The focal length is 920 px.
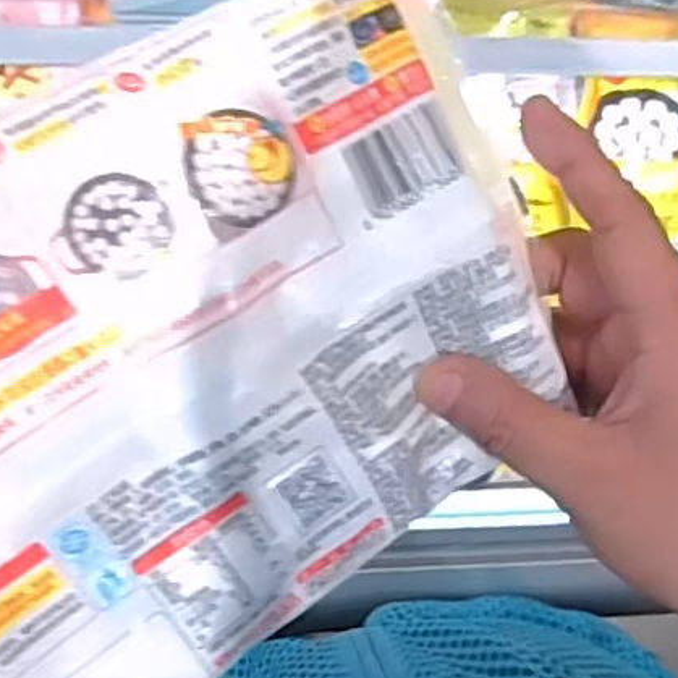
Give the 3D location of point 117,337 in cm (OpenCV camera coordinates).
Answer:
(-5.6, 0.1, 24.9)

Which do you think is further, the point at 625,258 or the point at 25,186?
the point at 625,258

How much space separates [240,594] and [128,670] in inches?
1.43

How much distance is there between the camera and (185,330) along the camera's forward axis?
250mm

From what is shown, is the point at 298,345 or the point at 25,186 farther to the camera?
the point at 298,345

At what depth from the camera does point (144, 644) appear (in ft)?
0.847

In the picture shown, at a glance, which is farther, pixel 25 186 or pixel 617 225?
pixel 617 225

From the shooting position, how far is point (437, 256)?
272 mm

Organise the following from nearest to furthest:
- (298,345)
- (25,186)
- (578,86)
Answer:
1. (25,186)
2. (298,345)
3. (578,86)

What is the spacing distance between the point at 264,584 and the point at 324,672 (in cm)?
12.9

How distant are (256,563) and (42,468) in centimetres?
6.3

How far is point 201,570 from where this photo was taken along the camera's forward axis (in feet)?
0.856

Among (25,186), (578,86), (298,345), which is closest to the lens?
(25,186)

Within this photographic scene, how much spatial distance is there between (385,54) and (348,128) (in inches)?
0.99

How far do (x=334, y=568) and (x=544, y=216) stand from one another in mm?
730

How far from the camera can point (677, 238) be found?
88.5 centimetres

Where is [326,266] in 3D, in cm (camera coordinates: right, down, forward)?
(-0.3, -1.9, 26.1)

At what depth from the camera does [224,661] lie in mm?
265

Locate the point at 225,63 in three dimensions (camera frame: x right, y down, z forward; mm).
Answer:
(-27, -68, 249)

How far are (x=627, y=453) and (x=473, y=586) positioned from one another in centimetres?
30.8

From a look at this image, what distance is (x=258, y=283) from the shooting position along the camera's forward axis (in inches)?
9.99

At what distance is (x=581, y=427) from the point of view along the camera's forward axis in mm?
267

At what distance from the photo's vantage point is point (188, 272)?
0.248 meters
